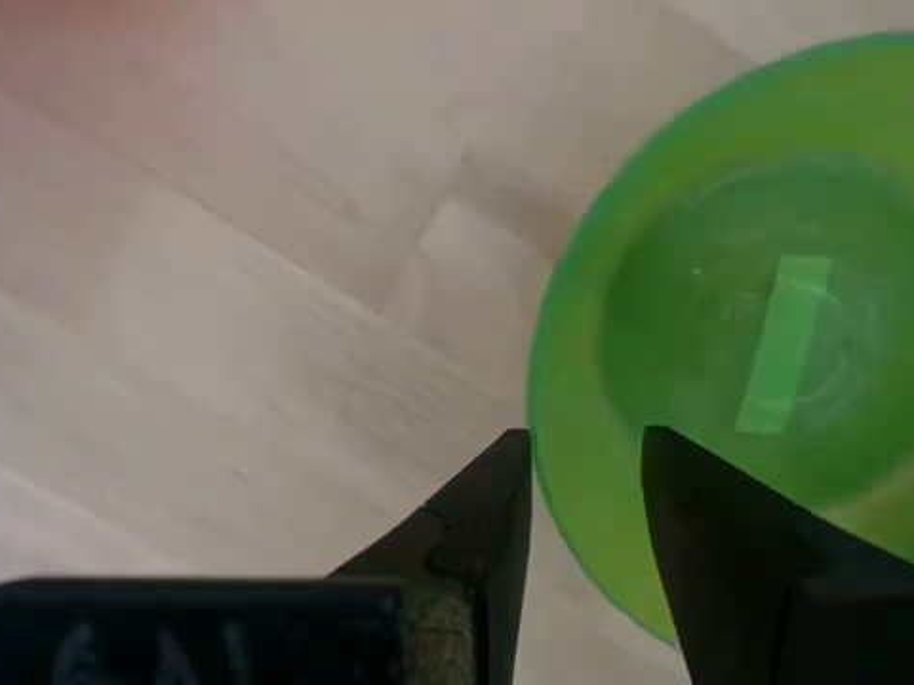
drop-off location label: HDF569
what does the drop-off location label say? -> the drop-off location label says HDF569.
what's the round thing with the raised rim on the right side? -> it looks like a green plastic bowl, partly cut off by the edge of the photo.
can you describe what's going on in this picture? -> a close-up view looks down at a pale wood-look surface with a green bowl on the right. two dark gripper fingers reach in from the bottom, with one overlapping the bowl's rim. there's also a blurry reddish patch in the top left corner.
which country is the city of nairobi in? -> kenya
how far is the green bowl at [787, 343] away from the gripper tips
Give it in meters. Just the number. -> 0.06
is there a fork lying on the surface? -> no, no fork in view
